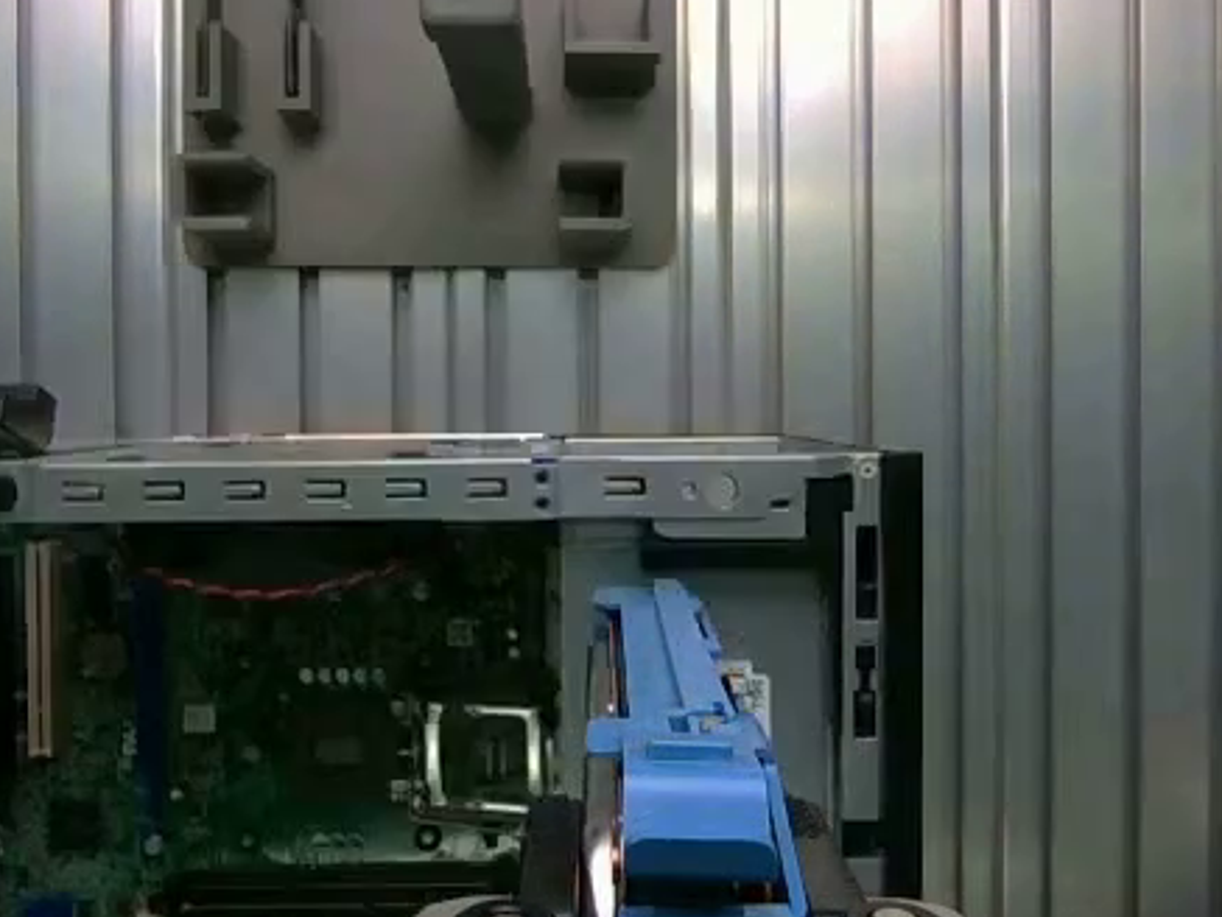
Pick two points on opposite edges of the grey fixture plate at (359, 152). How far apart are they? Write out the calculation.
Actual size ≈ 20.6 cm
Opposite edges: (183, 2), (675, 2)
Size in the image = 675 − 183 = 492 px
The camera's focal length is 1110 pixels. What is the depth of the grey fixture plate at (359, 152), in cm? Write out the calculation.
Depth = focal length × actual size ÷ size in the image = 1110 × 20.6 ÷ 492 = 46.5 cm
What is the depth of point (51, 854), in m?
0.46
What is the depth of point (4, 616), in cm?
45.1
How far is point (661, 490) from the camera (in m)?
0.31
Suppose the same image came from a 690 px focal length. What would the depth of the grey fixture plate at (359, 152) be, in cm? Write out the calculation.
Depth = focal length × actual size ÷ size in the image = 690 × 20.6 ÷ 492 = 28.9 cm
